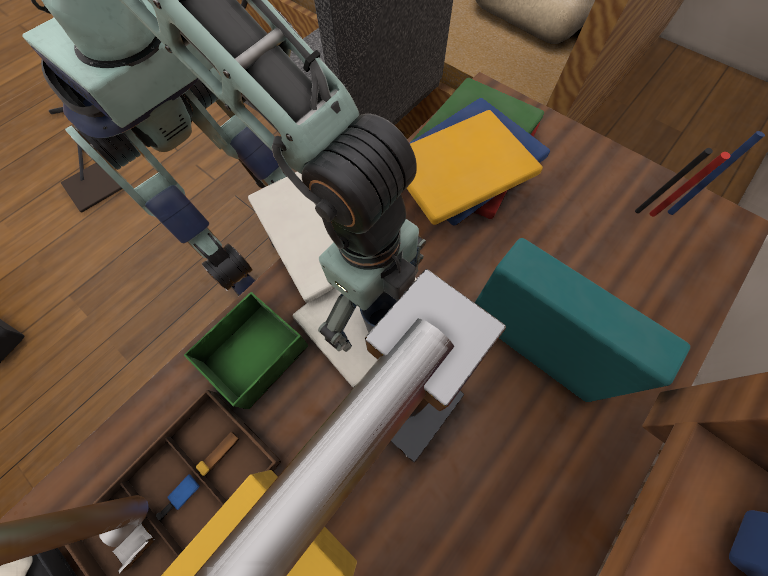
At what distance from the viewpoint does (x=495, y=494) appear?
1.637ft

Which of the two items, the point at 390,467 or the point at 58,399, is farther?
the point at 58,399

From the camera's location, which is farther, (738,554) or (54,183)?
(54,183)

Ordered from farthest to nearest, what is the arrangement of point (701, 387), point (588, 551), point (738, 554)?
point (588, 551), point (701, 387), point (738, 554)

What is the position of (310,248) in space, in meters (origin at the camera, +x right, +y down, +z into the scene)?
(-0.128, -0.069, 0.631)

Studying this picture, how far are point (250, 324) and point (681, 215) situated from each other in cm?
80.4

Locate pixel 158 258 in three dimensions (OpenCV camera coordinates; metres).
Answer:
(-0.948, -0.124, 1.518)

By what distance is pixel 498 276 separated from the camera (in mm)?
447

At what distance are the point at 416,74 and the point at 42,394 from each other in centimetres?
171.0

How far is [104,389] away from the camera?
1.307 m

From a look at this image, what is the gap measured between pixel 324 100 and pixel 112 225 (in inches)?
69.80

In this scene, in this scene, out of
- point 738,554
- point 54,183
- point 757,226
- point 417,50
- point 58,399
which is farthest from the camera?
point 54,183

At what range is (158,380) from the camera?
56.6 centimetres

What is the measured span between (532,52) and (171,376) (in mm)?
1517

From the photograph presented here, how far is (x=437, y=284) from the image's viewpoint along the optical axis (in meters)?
0.221

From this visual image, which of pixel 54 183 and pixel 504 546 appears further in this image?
pixel 54 183

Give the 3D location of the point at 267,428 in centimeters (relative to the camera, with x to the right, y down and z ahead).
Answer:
(-17.3, 20.9, 53.6)

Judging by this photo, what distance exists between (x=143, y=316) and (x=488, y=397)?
140.3 cm

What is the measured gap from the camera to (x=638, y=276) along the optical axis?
0.626 m

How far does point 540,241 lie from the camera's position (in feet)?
2.153

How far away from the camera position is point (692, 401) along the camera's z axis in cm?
35.3

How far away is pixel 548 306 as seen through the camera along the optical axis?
0.422 meters

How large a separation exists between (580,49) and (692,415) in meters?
1.000
